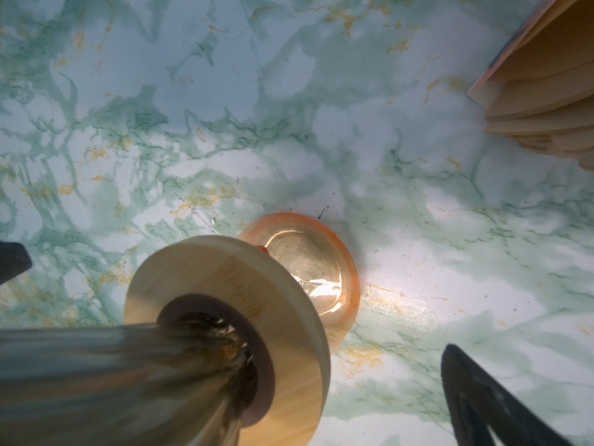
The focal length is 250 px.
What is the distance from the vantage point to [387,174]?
15.9 centimetres

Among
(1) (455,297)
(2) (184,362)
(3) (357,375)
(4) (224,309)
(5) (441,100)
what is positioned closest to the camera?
(2) (184,362)

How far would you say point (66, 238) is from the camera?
31.5cm

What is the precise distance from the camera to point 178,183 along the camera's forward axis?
232 mm

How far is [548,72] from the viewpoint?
9.8 cm

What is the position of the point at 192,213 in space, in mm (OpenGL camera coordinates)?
(-92, 9, -233)

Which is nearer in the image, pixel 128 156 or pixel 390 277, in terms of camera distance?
pixel 390 277

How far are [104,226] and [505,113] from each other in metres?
0.357

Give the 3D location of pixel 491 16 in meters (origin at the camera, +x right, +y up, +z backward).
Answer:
(0.104, 0.104, -0.120)

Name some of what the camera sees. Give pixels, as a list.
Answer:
- dripper (79, 378)

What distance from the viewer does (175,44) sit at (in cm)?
20.2

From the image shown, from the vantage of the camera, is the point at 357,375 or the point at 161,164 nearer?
the point at 357,375

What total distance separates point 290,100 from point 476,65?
114mm

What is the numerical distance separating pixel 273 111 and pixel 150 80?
0.118 meters

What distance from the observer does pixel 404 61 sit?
0.463 feet

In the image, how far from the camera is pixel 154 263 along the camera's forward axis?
11.2 cm

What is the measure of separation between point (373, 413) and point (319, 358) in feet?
0.527

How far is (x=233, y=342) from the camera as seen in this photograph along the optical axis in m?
0.104
